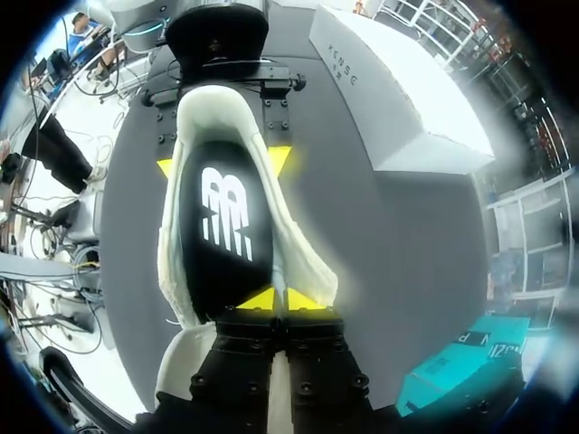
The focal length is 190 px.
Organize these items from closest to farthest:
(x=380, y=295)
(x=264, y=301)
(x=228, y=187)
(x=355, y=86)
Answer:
(x=264, y=301), (x=228, y=187), (x=380, y=295), (x=355, y=86)

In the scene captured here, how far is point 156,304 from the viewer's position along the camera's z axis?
0.160 metres

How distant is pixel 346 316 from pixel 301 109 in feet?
0.872

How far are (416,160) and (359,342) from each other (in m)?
0.238

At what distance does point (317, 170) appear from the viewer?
21.4cm

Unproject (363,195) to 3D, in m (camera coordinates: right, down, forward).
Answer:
(0.096, -0.027, 0.215)

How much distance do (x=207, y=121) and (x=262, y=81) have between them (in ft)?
0.216

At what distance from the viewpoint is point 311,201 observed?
20.5cm

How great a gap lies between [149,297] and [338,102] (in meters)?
0.363

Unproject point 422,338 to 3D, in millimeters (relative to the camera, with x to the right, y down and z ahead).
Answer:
(207, 181, 186)

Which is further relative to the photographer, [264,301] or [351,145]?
[351,145]

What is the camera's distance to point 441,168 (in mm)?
228

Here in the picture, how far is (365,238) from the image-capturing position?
8.05 inches

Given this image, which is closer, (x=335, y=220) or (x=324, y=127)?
(x=335, y=220)

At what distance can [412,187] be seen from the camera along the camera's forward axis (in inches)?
9.09

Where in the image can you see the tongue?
(280, 287)

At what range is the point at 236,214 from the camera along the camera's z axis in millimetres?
117

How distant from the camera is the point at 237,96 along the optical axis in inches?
3.46
